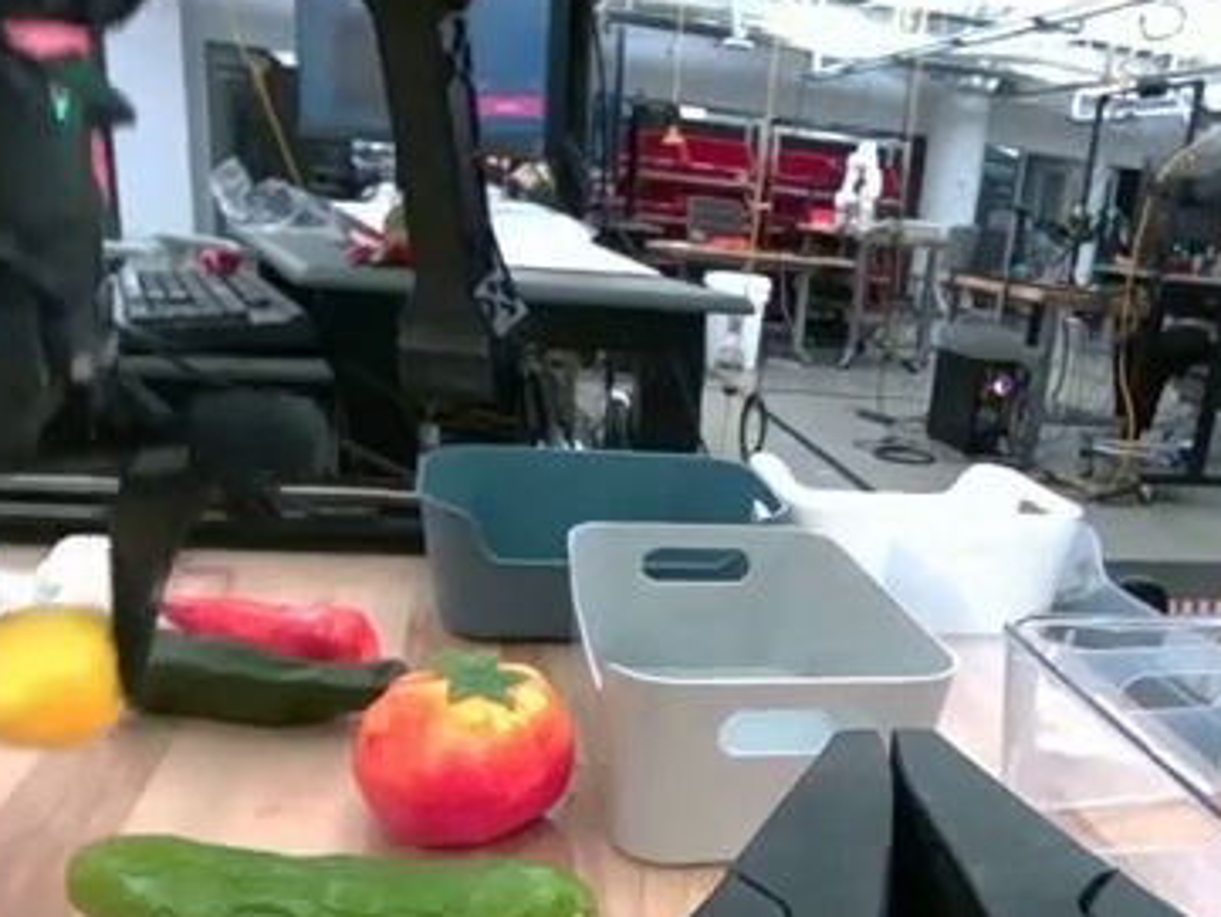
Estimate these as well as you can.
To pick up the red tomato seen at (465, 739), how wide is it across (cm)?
7.6

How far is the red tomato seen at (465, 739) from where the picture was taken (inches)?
15.4

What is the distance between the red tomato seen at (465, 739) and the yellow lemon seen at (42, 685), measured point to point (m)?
0.133

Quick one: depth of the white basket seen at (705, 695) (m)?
0.389

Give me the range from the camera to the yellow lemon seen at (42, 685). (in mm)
349

